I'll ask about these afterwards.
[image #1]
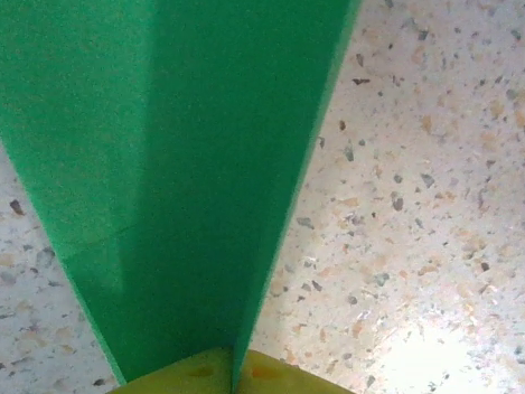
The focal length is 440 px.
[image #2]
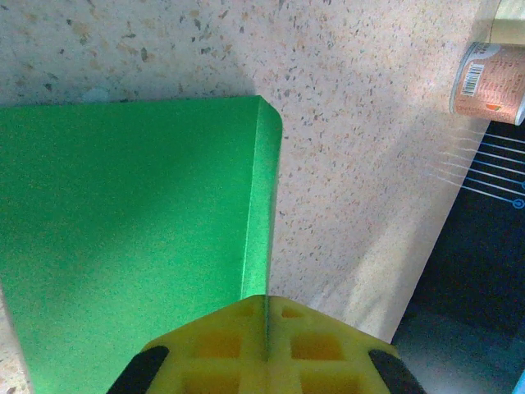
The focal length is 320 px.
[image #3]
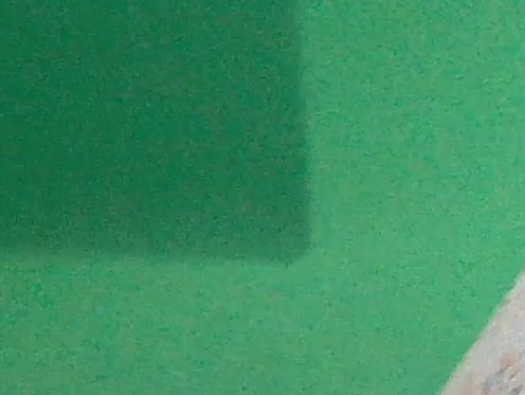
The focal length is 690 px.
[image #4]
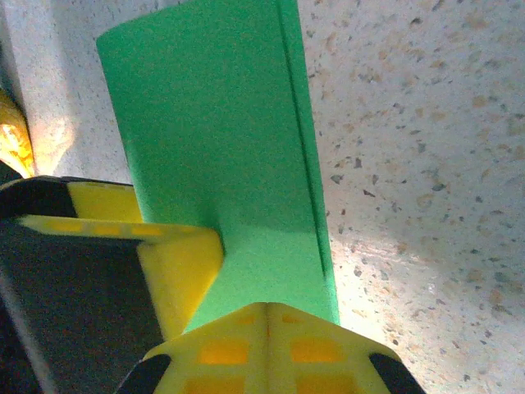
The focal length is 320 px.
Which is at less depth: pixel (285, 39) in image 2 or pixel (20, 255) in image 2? It looks like pixel (20, 255) in image 2 is nearer.
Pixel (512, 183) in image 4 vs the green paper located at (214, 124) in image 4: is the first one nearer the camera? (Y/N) Y
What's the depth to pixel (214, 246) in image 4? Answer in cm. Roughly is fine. 13 cm from the camera.
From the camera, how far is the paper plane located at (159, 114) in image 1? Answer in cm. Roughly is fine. 10 cm.
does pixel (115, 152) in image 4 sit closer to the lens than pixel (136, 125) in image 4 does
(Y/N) N
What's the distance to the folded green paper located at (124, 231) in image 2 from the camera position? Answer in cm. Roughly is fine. I'd estimate 10 cm.
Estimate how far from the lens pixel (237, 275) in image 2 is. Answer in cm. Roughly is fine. It's 15 cm away.
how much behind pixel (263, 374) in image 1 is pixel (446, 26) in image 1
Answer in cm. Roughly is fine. 4 cm farther.
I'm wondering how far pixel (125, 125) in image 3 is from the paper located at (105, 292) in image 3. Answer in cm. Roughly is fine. It comes to 2 cm.
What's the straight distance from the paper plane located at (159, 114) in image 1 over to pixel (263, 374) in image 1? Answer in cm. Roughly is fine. Looks like 6 cm.
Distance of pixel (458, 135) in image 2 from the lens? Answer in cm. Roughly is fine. Estimated at 43 cm.
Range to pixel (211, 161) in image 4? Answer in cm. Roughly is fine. Estimated at 12 cm.
